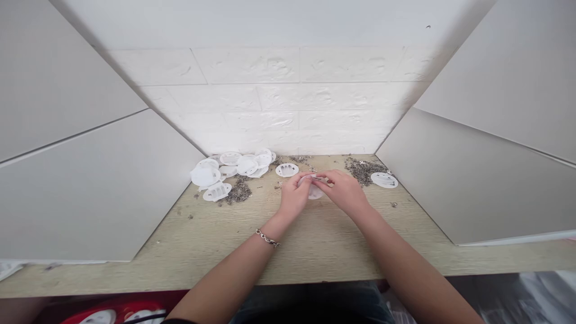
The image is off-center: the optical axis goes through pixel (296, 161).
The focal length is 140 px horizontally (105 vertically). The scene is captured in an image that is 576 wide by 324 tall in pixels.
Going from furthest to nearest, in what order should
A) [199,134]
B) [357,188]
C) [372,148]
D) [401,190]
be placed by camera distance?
[372,148], [199,134], [401,190], [357,188]

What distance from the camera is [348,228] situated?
0.974 feet

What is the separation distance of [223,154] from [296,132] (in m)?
0.267

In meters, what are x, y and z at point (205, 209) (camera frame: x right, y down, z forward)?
(-0.218, 0.153, 0.339)

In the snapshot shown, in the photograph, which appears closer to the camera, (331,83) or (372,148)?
(331,83)

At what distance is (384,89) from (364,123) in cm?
11.1

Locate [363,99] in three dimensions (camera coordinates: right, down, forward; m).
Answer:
(0.165, -0.201, 0.347)

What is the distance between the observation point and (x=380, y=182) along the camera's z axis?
38.9 centimetres

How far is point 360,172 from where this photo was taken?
0.432 m

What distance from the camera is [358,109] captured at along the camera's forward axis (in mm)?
369

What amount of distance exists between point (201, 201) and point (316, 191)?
11.54 inches

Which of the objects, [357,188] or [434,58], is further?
[434,58]

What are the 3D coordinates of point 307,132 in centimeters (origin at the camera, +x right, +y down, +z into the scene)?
(3.3, -11.7, 42.4)

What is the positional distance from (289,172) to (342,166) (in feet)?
0.568

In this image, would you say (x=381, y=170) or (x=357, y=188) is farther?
(x=381, y=170)

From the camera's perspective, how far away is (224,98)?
0.331m

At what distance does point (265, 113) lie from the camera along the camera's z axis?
365 mm

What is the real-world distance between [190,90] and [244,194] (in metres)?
0.344

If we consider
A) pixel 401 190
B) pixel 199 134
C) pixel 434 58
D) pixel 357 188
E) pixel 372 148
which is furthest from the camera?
pixel 372 148

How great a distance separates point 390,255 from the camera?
0.691 feet

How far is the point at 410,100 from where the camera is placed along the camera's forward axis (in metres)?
0.358

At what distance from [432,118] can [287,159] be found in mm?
403

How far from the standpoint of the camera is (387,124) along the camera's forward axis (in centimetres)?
41.2
